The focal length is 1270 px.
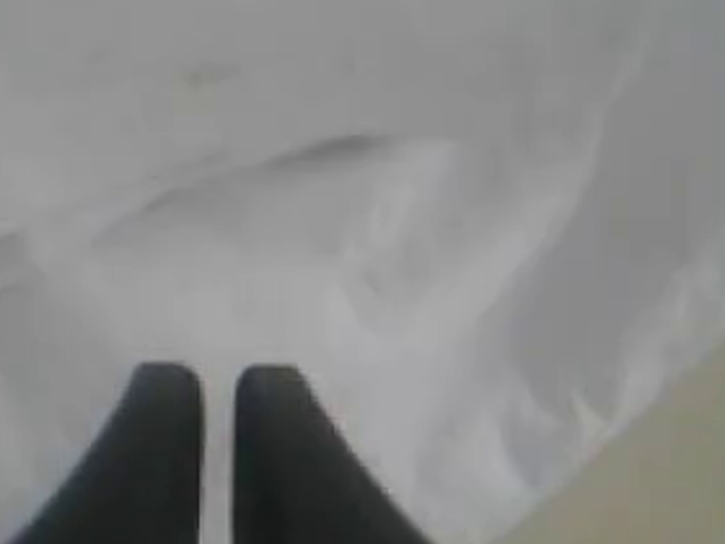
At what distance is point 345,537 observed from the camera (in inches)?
3.51

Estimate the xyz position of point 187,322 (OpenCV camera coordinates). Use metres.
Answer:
(-0.034, 0.010, 0.246)

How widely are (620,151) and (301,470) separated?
0.258 meters

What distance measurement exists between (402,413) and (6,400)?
0.100m

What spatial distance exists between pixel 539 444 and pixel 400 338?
0.191 ft

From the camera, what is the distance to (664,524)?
369 mm

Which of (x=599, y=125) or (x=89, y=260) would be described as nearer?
(x=89, y=260)

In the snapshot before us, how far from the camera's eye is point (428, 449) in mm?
297

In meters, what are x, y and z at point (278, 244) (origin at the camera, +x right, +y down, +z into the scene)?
(-0.017, -0.006, 0.261)

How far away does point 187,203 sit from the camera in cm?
24.5

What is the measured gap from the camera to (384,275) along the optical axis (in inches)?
11.16

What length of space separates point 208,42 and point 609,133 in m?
0.134

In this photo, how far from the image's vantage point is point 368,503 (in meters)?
0.095

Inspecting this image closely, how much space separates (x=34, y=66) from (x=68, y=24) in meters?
0.010

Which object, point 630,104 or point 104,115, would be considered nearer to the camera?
point 104,115

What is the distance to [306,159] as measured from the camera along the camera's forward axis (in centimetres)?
26.5

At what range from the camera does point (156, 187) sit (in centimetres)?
23.9

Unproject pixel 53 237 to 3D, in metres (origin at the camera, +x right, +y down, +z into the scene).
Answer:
(-0.055, -0.006, 0.224)

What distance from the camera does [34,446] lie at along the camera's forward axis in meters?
0.225

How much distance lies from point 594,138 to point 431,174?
6.0cm
